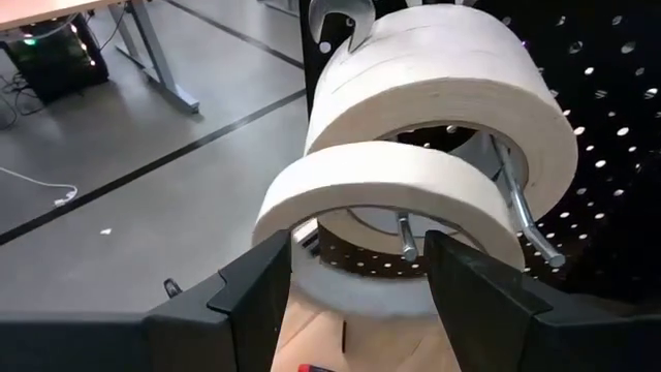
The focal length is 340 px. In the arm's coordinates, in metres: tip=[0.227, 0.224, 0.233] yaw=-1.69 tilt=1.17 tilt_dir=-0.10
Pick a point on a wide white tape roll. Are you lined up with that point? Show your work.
Wide white tape roll: pixel (444, 84)
Where the gripper would land if lowered vertically: (363, 247)
Offset right in the image ≈ 0.030 m
Offset up in the image ≈ 0.041 m
Image right, in the arm's axes = (cos(yaw), sin(yaw)) = (cos(-1.69), sin(-1.69)) = (-0.119, -0.993)
Image up, in the arm's axes = (-sin(yaw), cos(yaw)) = (0.993, -0.119)
Move = offset right × image right + offset up × image up = 0.030 × (-0.119, -0.993) + 0.041 × (0.993, -0.119) = (0.037, -0.035) m
Goal = tip + move = (0.227, 0.224) + (0.037, -0.035) = (0.264, 0.189) m
Distance to move = √(0.037² + (-0.035)²) = 0.051 m
Lined up (within 0.02 m)? 0.051 ≥ 0.02, so no
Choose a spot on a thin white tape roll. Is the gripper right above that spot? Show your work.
Thin white tape roll: pixel (382, 186)
Where the gripper would land if lowered vertically: (363, 247)
Offset right in the image ≈ 0.005 m
Offset up in the image ≈ 0.003 m
Image right, in the arm's axes = (cos(yaw), sin(yaw)) = (cos(-1.69), sin(-1.69)) = (-0.119, -0.993)
Image up, in the arm's axes = (-sin(yaw), cos(yaw)) = (0.993, -0.119)
Move = offset right × image right + offset up × image up = 0.005 × (-0.119, -0.993) + 0.003 × (0.993, -0.119) = (0.002, -0.005) m
Goal = tip + move = (0.227, 0.224) + (0.002, -0.005) = (0.229, 0.219) m
Distance to move = √(0.002² + (-0.005)²) = 0.005 m
Lined up (within 0.02 m)? 0.005 < 0.02, so yes
